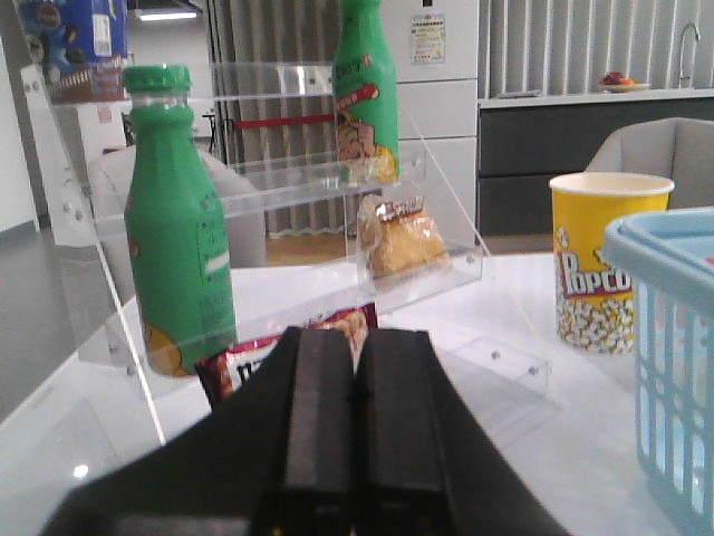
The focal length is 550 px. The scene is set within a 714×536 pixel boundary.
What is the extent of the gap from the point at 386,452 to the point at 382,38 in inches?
19.99

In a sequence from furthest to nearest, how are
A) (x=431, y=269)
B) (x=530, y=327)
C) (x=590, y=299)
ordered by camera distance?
(x=530, y=327), (x=590, y=299), (x=431, y=269)

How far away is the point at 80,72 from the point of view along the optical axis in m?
0.441

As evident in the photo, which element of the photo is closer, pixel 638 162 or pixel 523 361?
pixel 523 361

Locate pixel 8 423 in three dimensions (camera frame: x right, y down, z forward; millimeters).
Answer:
(-329, 170, 519)

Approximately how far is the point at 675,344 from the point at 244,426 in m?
0.334

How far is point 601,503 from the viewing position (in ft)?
1.274

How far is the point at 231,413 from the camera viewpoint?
0.082 meters

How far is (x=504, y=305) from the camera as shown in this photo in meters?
0.738

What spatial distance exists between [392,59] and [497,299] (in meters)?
0.375

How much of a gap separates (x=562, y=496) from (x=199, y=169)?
345 millimetres

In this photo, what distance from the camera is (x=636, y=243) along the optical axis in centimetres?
33.9

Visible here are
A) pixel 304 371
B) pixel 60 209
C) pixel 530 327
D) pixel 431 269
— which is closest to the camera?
pixel 304 371

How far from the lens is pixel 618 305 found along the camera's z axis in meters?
0.571

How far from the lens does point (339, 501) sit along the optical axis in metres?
0.072

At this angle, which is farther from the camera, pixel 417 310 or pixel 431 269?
pixel 417 310

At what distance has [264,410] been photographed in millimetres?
84

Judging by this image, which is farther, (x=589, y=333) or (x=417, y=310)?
(x=417, y=310)

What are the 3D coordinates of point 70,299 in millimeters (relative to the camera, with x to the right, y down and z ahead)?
(-265, 52, 509)

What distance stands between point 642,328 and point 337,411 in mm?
352

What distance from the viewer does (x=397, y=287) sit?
1.626ft

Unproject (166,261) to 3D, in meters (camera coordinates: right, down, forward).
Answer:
(-0.127, 0.012, 0.365)

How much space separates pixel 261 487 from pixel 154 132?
0.326 meters
